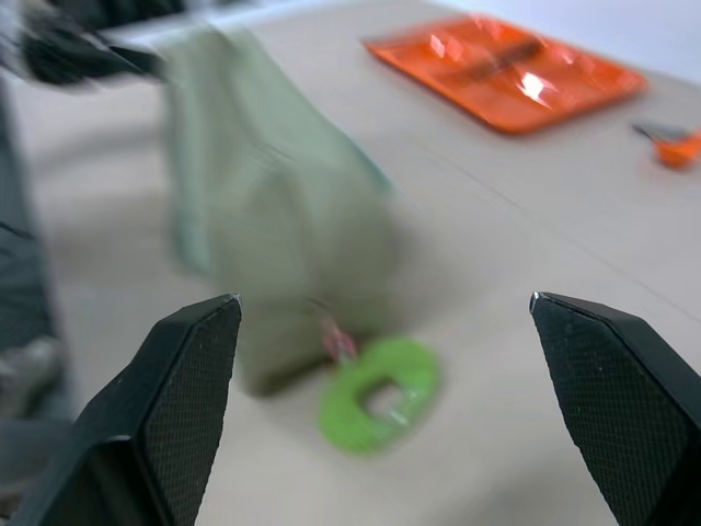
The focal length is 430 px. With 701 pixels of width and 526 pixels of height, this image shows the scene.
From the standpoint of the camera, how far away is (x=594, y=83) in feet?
1.78

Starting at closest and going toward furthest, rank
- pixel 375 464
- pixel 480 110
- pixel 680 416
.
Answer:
pixel 680 416 < pixel 375 464 < pixel 480 110

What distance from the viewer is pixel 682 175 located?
40.2cm

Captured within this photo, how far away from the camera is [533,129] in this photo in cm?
47.8

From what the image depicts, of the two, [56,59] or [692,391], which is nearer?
[692,391]

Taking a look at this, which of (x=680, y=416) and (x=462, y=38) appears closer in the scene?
(x=680, y=416)

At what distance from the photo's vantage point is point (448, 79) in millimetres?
580

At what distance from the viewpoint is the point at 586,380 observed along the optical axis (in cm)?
8.0

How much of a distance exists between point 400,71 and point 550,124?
227 mm

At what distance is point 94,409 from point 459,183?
15.72 inches

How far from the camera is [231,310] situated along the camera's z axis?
95mm

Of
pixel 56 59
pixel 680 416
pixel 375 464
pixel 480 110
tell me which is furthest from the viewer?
pixel 480 110

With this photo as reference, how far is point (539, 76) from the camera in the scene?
56.1 centimetres

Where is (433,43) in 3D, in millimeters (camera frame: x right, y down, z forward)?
(139, -345, 674)

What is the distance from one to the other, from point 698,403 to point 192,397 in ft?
0.24

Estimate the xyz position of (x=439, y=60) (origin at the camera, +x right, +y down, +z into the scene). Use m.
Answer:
(0.140, -0.298, 0.633)

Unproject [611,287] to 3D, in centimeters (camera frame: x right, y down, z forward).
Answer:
(19.4, 1.8, 31.1)

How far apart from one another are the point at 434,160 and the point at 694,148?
0.821ft

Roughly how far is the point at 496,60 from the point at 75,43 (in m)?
0.51

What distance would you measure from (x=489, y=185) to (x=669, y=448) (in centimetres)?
38.1

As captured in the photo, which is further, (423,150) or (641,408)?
(423,150)

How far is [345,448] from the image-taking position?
238 millimetres

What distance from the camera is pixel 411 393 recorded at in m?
0.26
